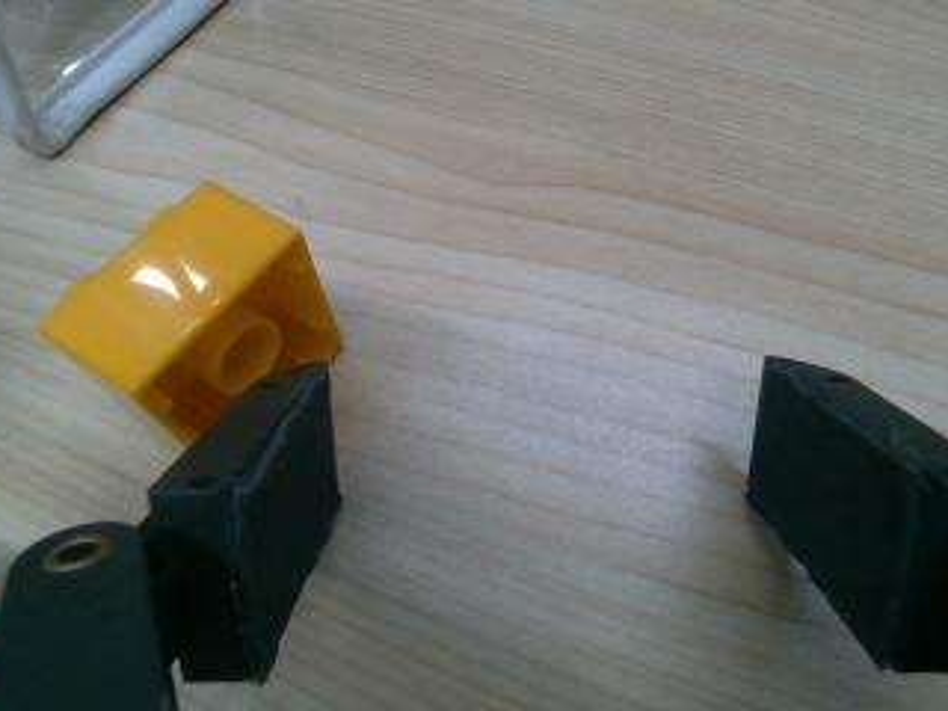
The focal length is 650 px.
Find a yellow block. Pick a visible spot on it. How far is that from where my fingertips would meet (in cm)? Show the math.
Where the fingertips would meet: pixel (541, 405), depth ~ 11.2 cm
Yellow block: pixel (182, 306), depth ~ 8.5 cm
Ahead = object depth - fingertip depth = 8.5 - 11.2 = -2.7 cm
Right of the fingertips ~ -5.0 cm
Down from the fingertips ~ -1.5 cm
Straight-line distance = sqrt(ahead**2 + right**2 + down**2) = sqrt((-2.7)**2 + (-5.0)**2 + (-1.5)**2) = 5.9 cm
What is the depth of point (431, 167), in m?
0.142
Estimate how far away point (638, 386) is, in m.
0.115
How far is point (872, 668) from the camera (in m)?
0.092
